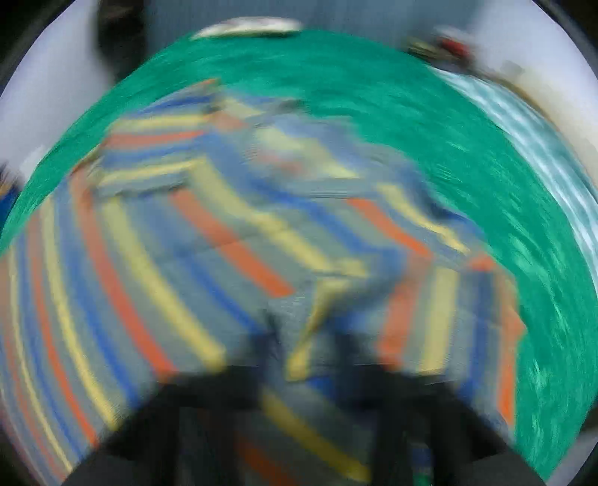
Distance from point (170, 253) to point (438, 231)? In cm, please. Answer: Around 18.8cm, point to point.
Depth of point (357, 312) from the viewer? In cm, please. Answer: Around 12.2cm.
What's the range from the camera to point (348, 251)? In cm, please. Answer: That's 13.8cm.
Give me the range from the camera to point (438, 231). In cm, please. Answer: The depth is 15.3cm.
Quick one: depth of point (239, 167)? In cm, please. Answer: Point (239, 167) sits about 16.5cm away.
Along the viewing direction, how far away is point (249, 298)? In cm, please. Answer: 11.9cm or so.
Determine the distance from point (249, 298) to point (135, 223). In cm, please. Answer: About 10.4cm, straight-line.
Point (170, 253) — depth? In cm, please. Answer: 12.5cm.
